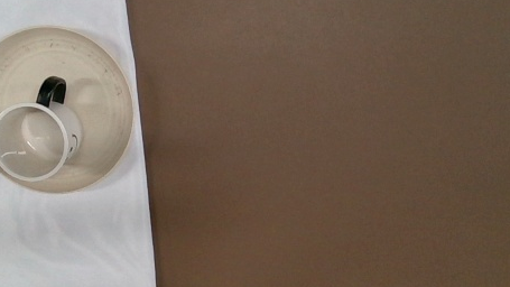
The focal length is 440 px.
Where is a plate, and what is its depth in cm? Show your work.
Pixel: (10, 73)
Edges: (51, 27), (51, 192)
Size in pixels = 192 - 27 = 165 px
Real size ≈ 22.6 cm
Depth = focal length * real size / size in pixels = 440 * 22.6 / 165 = 60.3 cm
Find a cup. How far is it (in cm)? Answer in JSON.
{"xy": [36, 138], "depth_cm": 61.1}
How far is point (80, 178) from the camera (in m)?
0.608
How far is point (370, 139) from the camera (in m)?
0.605
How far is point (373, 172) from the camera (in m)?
0.612
